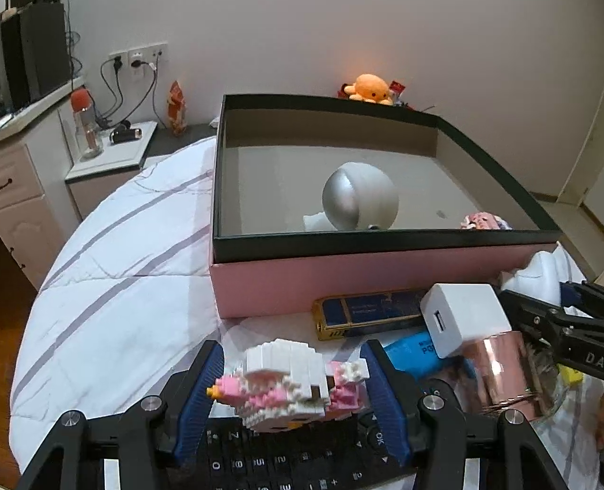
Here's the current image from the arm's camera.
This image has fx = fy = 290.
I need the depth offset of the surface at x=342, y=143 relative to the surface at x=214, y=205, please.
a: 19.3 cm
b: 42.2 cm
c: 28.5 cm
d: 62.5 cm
a
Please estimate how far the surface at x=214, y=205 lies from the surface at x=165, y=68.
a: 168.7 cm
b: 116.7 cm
b
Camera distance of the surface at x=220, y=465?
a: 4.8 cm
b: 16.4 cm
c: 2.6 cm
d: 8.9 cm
d
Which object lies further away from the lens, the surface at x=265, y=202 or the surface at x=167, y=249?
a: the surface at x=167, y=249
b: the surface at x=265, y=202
b
